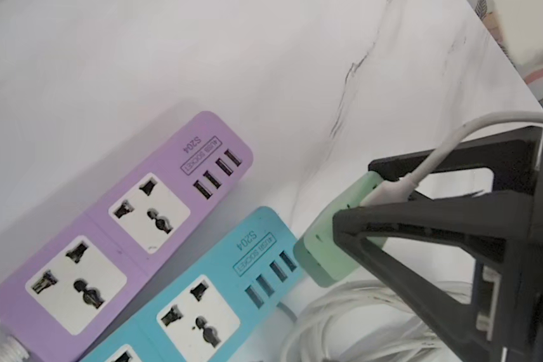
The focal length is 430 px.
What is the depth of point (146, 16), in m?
0.336
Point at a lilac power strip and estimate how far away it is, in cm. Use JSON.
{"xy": [56, 303], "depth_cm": 20.0}
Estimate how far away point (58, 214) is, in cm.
24.5
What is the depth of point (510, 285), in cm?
12.9
